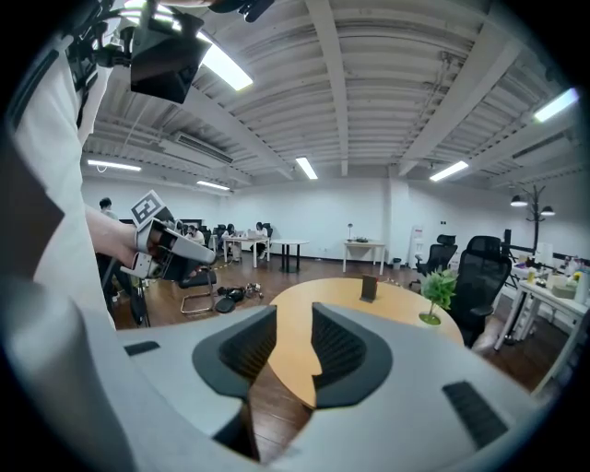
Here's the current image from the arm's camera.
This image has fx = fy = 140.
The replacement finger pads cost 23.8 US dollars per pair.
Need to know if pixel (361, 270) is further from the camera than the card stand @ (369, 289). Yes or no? Yes
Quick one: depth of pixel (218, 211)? Close to 5.90 meters.
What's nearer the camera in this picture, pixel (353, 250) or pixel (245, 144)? pixel (245, 144)
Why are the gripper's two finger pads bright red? They are black, not red.
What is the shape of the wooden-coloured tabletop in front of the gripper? The tabletop is rounded.
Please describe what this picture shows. The picture shows a wide-angle view of an office with desks, chairs and a few people, seen from behind a gripper with black finger pads facing a table that holds a small green plant and a dark upright object.
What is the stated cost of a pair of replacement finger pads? 23.8 US dollars
